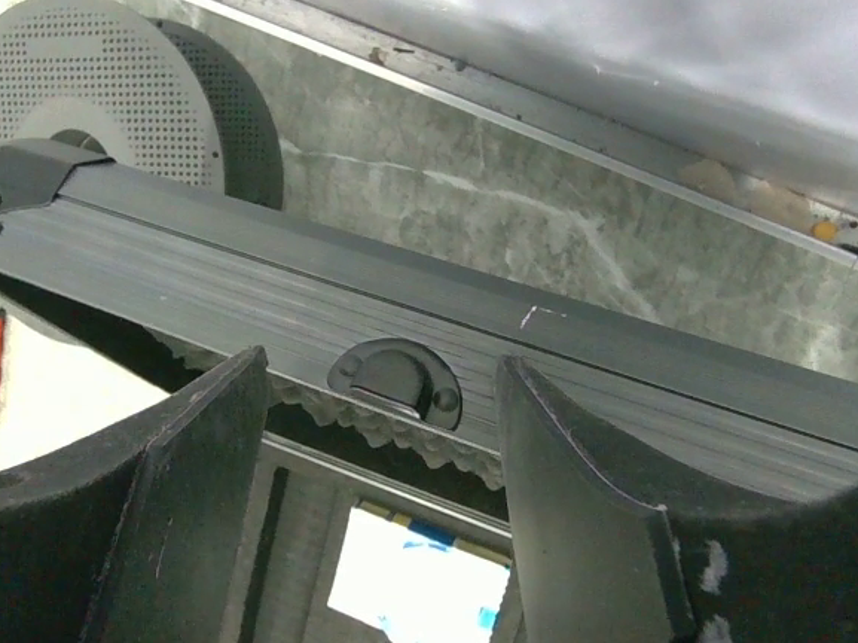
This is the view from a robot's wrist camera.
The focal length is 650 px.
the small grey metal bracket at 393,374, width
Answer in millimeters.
Something like 17 millimeters.
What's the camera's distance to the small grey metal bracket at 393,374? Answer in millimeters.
Around 161 millimeters.
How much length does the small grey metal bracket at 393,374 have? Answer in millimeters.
About 31 millimeters, I think.
